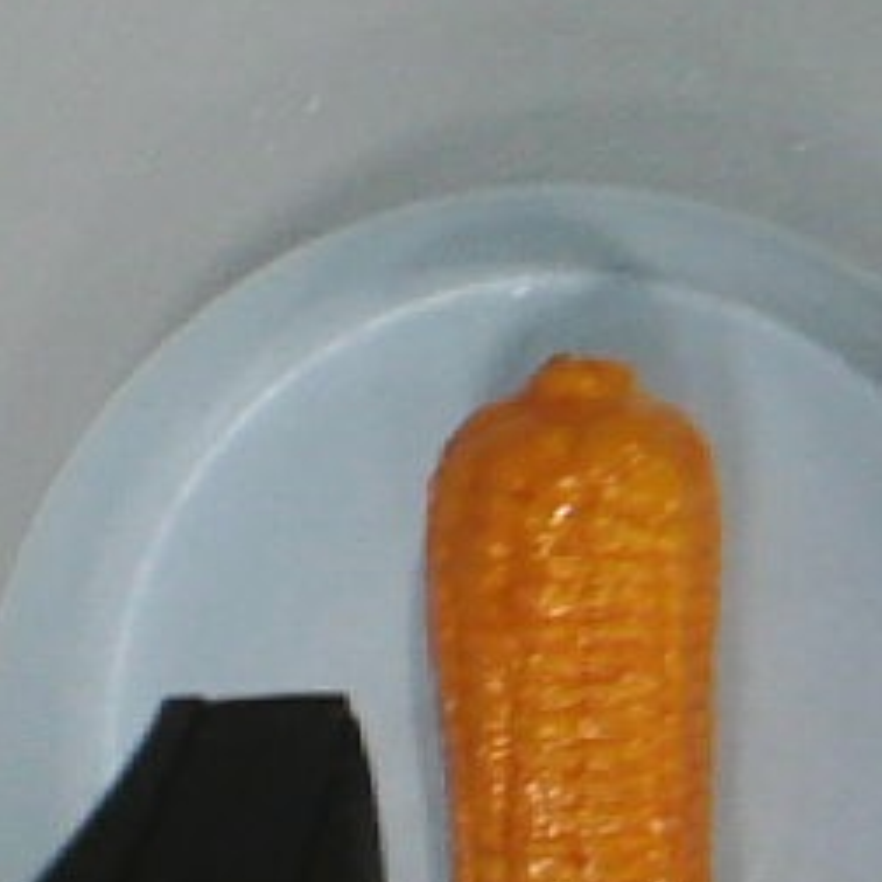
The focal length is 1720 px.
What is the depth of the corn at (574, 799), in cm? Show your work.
Physical size ≈ 3.7 cm
Endpoints: (453, 799), (708, 799)
Size in the image = 708 - 453 = 255 px
Distance = focal length * physical size / size in the image = 1720 * 3.7 / 255 = 25.0 cm
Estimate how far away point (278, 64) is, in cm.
28.6
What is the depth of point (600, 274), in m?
0.281
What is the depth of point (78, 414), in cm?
29.1
